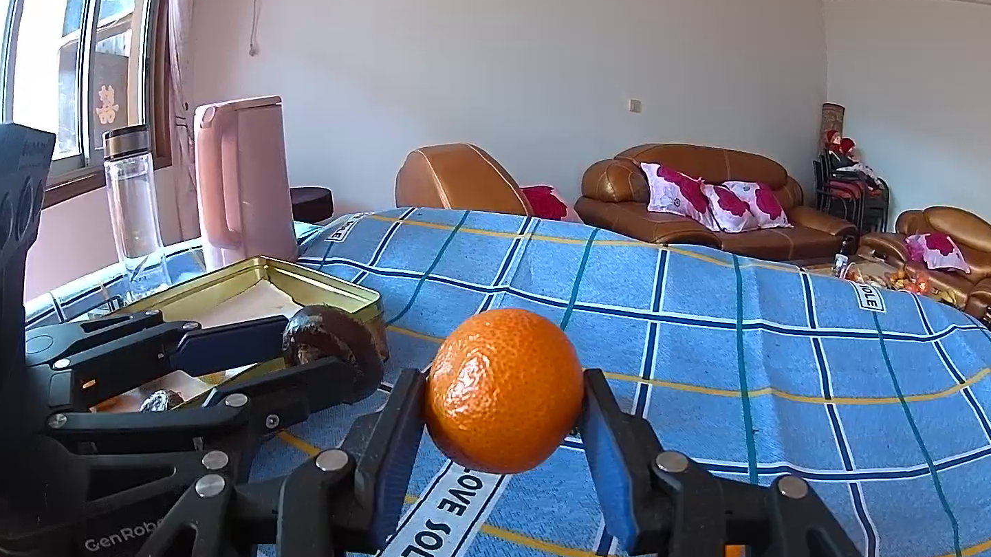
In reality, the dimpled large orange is 4 cm wide.
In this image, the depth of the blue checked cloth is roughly 28 cm.
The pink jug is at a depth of 44 cm.
